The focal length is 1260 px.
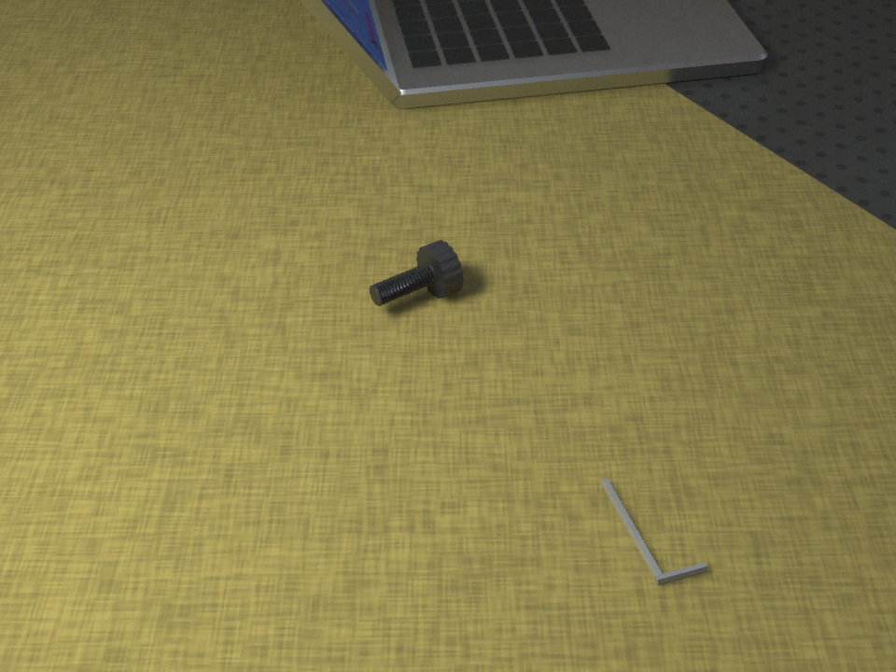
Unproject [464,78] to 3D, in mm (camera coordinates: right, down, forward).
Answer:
(9, -138, 675)

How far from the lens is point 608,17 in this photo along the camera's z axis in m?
0.73

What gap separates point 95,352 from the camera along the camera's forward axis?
527 mm

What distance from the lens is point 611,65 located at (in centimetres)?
68.3

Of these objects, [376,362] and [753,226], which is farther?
[753,226]

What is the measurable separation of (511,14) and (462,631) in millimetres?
425

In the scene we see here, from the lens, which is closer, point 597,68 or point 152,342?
point 152,342

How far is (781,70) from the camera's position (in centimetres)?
70.1

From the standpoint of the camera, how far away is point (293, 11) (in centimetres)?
76.8

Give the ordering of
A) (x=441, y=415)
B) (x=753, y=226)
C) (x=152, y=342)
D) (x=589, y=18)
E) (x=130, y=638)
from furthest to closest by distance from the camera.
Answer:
(x=589, y=18) → (x=753, y=226) → (x=152, y=342) → (x=441, y=415) → (x=130, y=638)

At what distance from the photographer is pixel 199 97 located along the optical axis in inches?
27.14

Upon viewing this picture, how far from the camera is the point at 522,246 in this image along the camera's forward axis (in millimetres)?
580

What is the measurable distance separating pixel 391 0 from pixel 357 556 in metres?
0.41

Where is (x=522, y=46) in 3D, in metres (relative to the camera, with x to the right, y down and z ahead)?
(0.041, -0.162, 0.700)

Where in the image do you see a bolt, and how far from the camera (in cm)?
(428, 273), 54.1 cm

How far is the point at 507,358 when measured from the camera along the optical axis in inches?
20.49

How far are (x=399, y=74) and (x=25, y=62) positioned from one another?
0.22 meters

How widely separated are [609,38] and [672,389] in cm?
27.7
